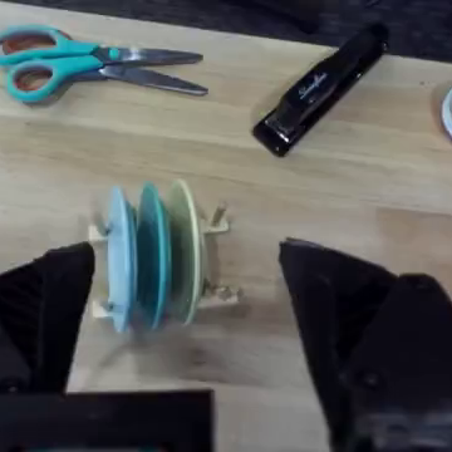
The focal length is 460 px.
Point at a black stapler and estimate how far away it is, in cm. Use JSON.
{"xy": [322, 87], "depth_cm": 41.8}
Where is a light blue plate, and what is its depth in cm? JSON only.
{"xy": [118, 256], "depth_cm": 31.1}
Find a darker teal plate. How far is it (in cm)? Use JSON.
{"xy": [151, 251], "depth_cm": 31.7}
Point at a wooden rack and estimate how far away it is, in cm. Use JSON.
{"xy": [219, 225], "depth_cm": 42.9}
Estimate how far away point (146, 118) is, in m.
0.463
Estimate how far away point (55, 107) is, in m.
0.459
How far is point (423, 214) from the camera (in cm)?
45.6
